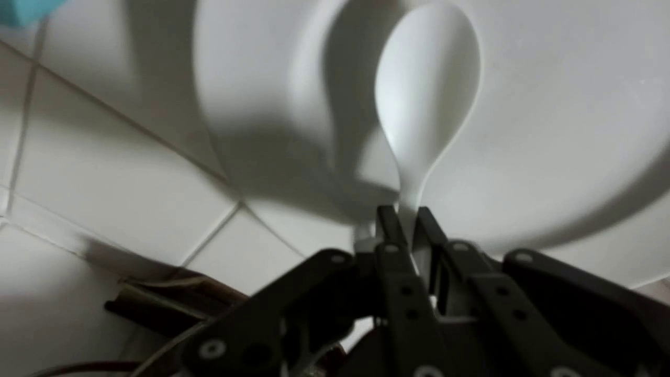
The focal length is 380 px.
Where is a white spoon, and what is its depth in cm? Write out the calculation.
Location: (426, 81)
Edge pixels: (376, 100), (454, 134)
Apparent size = √((454 − 376)² + (134 − 100)²) = 85 px
Physical size ≈ 3.2 cm
Distance from the camera = focal length × physical size ÷ apparent size = 380 × 3.2 ÷ 85 = 14.3 cm
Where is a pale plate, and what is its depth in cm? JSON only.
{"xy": [550, 178], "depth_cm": 15.4}
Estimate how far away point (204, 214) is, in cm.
21.9
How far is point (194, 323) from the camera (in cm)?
25.1
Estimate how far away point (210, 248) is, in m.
0.24
